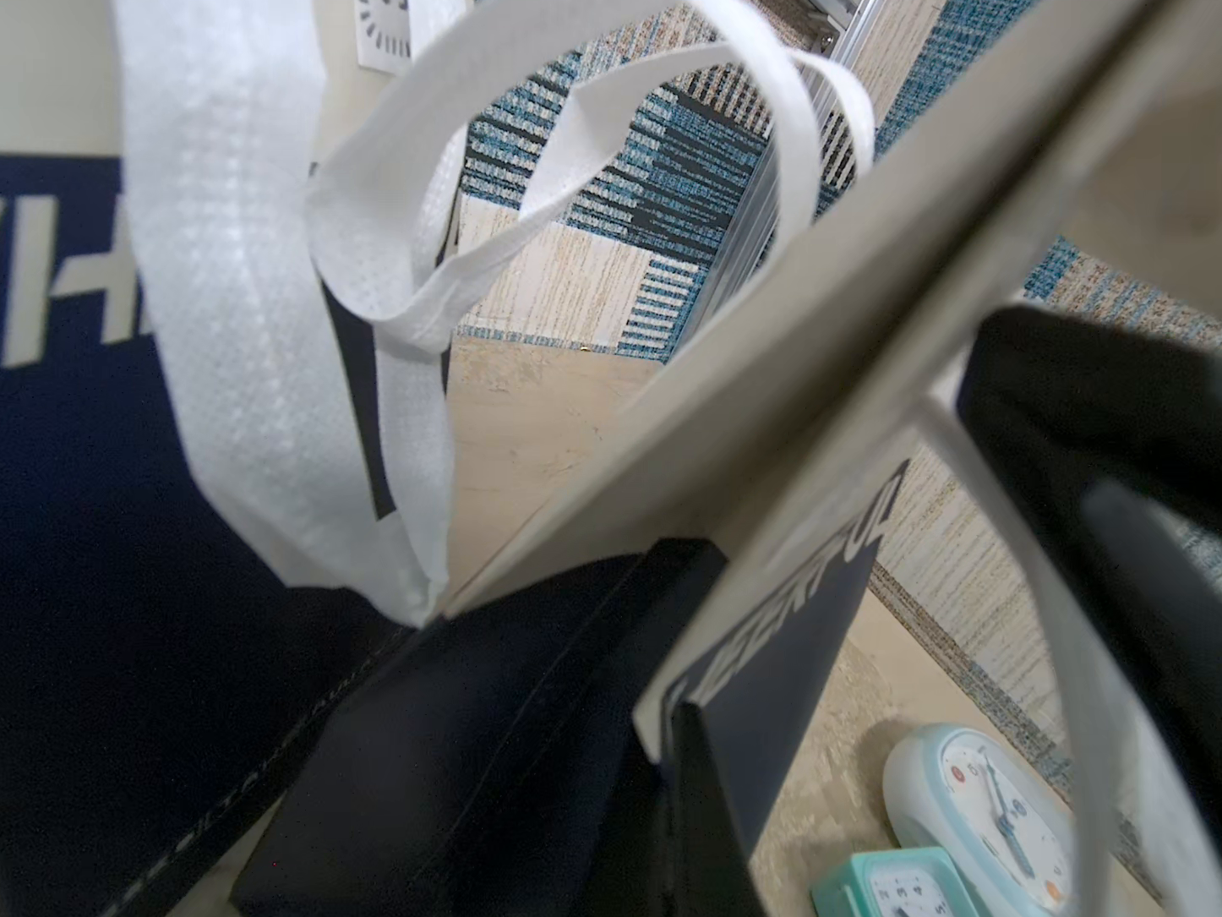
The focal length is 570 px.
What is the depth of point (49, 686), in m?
0.097
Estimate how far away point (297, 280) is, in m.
0.087
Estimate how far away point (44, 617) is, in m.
0.092
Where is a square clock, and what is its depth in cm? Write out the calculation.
Location: (891, 894)
Edges: (811, 890), (968, 890)
Size in pixels = 968 - 811 = 157 px
True size ~ 6.9 cm
Depth = focal length * true size / size in pixels = 570 * 6.9 / 157 = 25.1 cm
